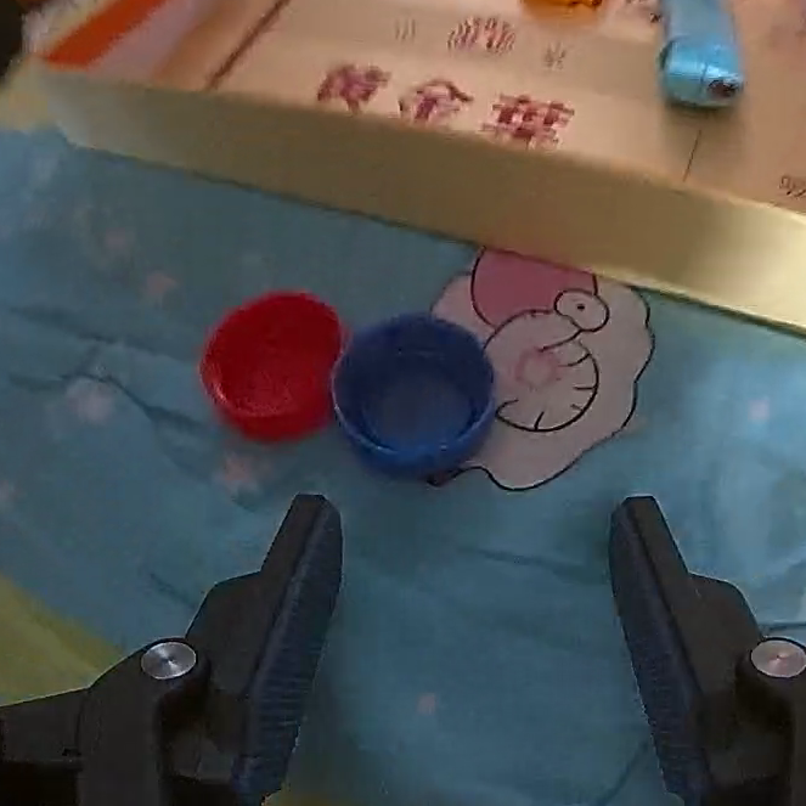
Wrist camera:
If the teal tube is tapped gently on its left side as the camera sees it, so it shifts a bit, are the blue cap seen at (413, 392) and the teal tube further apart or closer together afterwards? Further apart.
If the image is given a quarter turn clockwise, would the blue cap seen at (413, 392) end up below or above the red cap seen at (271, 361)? Below.
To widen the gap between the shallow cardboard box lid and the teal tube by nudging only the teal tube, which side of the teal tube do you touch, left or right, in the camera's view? Left.
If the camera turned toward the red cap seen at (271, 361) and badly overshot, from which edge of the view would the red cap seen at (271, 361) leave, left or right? Right.
